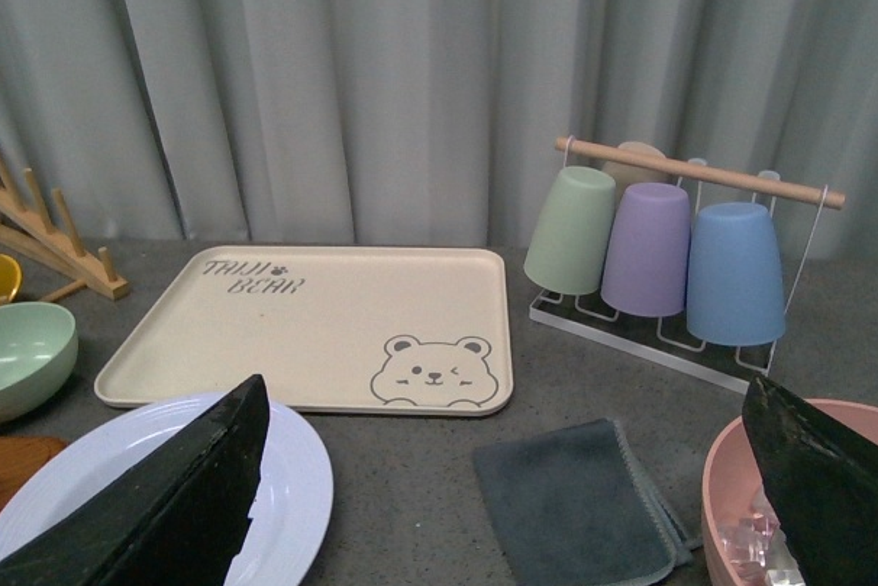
Along the approach axis only, how far from the fingertips to the pink bowl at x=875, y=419, in m? Roughly is fine. 0.19 meters.
how much sideways and how much vertical for the gripper to target the pink bowl
Use m. Roughly is fine. 0.26 meters right, 0.20 meters down.
I need to line up with the grey cloth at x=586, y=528. How far sideways, in m? Roughly is fine. 0.09 meters right.
Tell me the up/down offset of the grey cloth relative to the end effector's line of sight in the wrist image. Use m. Roughly is fine. 0.29 meters down.
Determine the axial distance between the fingertips and the grey cloth. Use m. Roughly is fine. 0.17 meters.
